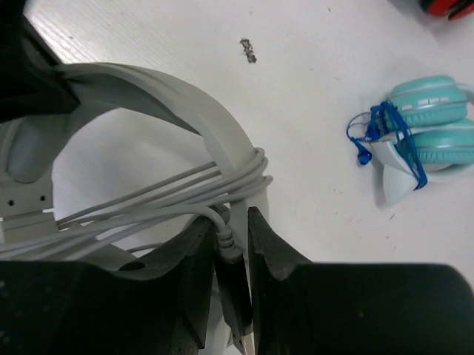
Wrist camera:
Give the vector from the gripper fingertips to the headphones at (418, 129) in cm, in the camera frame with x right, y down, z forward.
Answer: (20.5, -7.2, 17.9)
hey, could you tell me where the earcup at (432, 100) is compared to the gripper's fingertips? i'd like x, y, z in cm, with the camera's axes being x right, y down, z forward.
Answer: (20.8, -10.0, 15.9)
